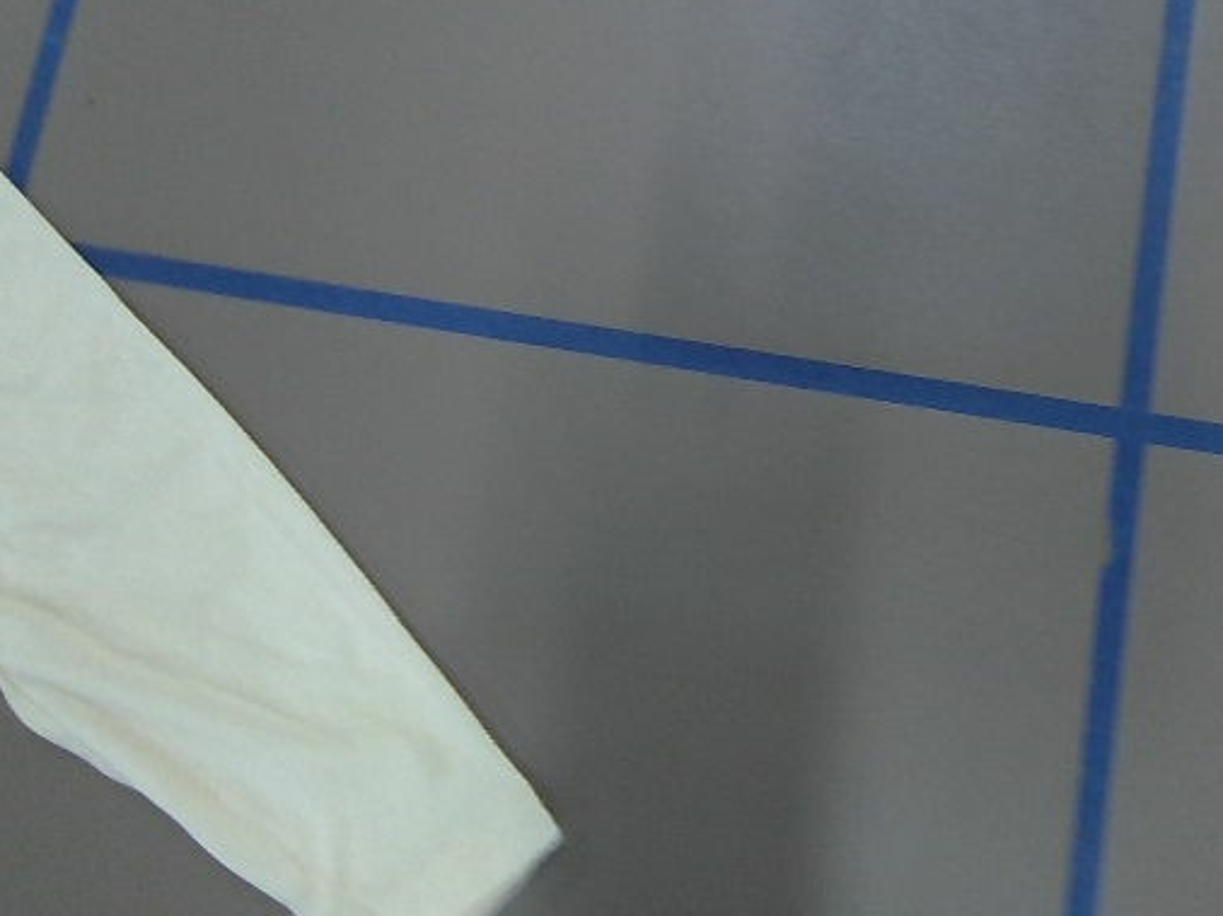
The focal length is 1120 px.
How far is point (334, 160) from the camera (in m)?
0.397
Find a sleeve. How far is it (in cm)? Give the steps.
Location: (192, 636)
Endpoints: (32, 729), (297, 496)
Apparent size = √((297 - 32)² + (729 - 496)²) = 353 px
True size ≈ 11.5 cm
Depth = focal length · true size / apparent size = 1120 · 11.5 / 353 = 36.5 cm
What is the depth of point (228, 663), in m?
0.370
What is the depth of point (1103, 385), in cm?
36.7
